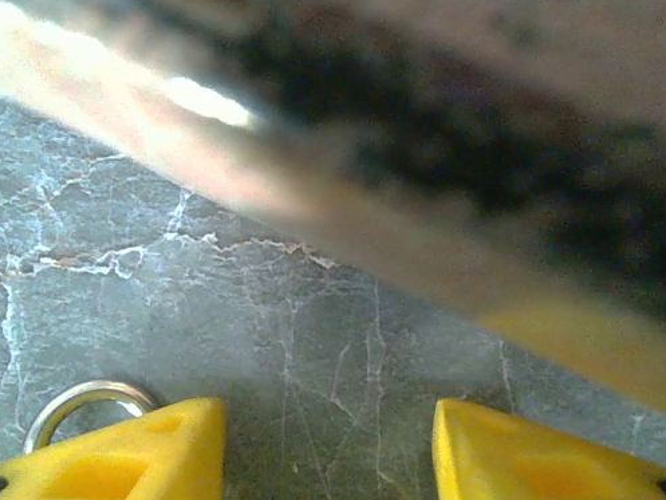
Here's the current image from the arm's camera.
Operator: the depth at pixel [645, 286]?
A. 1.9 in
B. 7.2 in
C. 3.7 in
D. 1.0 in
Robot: C
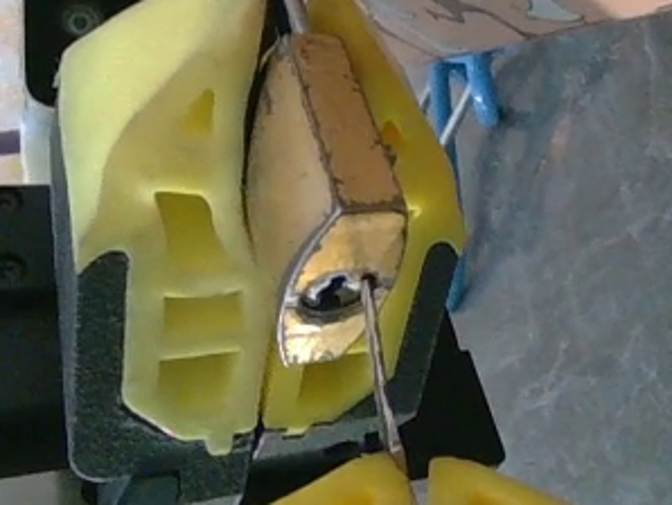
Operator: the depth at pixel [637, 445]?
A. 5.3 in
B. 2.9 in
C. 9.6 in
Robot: C
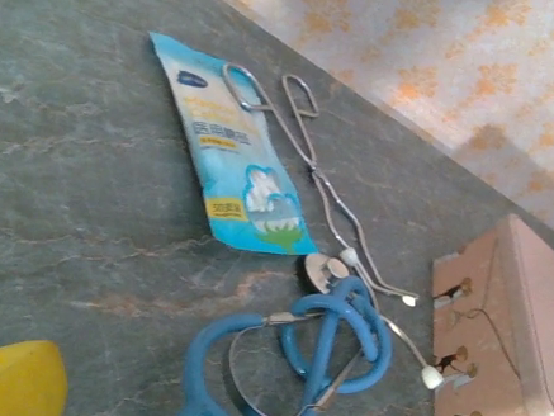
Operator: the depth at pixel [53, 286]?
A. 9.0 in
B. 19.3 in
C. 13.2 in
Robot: A
